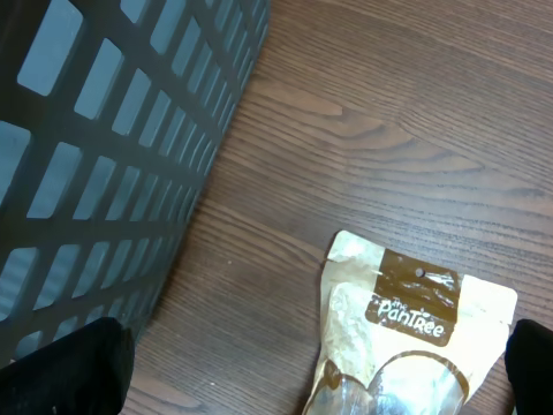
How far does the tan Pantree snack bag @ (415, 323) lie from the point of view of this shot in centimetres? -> 29.0 cm
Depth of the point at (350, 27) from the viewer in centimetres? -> 33.4 cm
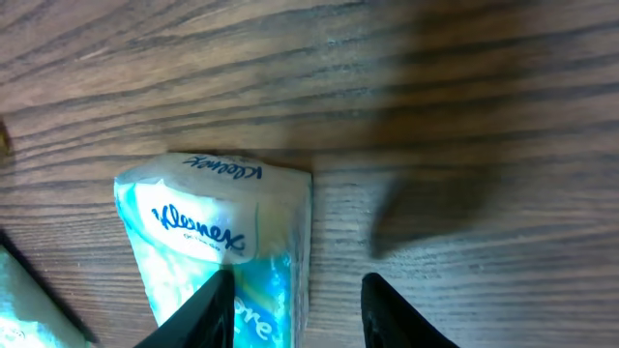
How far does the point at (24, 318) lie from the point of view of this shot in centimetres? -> 15.6 cm
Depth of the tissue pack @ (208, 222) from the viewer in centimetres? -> 8.4 cm
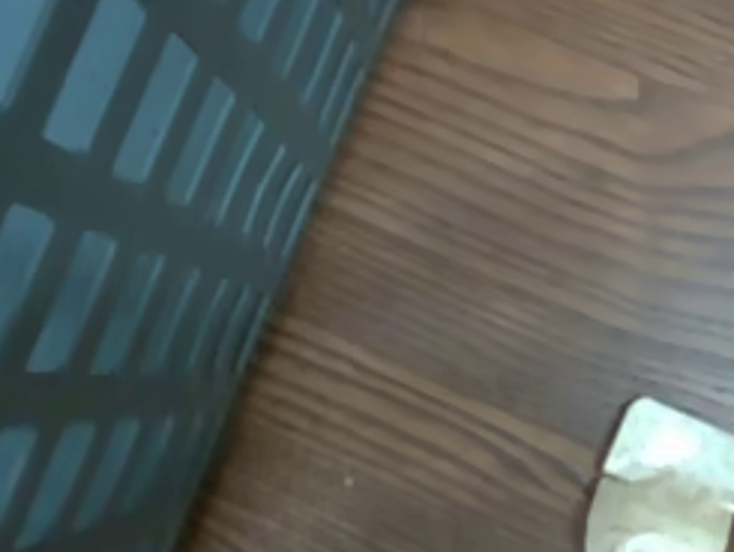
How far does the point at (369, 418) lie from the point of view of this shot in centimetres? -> 33.2 cm
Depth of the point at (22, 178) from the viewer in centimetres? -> 16.4 cm
